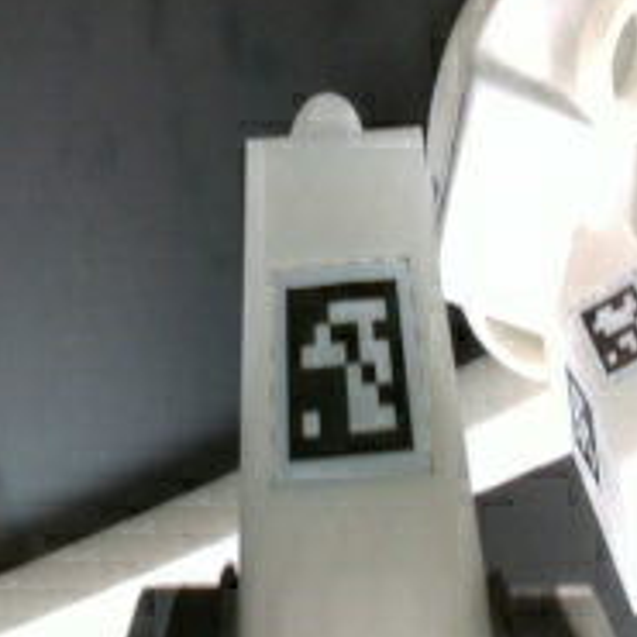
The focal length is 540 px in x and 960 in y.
What is the depth value of pixel (1, 191)? Reply in plain English.
Answer:
Estimated at 23.8 cm.
camera to pixel (531, 432) distance pls
Reply in plain English.
Answer:
That's 23.3 cm.
I need the actual distance from pixel (607, 180) to pixel (531, 432), not the on-screen one. Reply in plain English.
Answer:
6.8 cm
What's the depth to pixel (635, 12)? Reply in plain English.
Answer:
21.4 cm, roughly.
What's the length of the vector from pixel (635, 12) to pixel (5, 421)? Reply in plain English.
Answer:
Roughly 29.3 cm in a straight line.
From where the camera stands, is pixel (53, 425) or pixel (408, 8) closer? Reply in plain English.
Answer:
Looks like pixel (408, 8).
Give me the depth of pixel (607, 180). Reply in plain English.
Answer:
23.0 cm, roughly.
depth from camera for pixel (5, 421)
Reply in plain English.
Answer:
I'd estimate 26.1 cm.
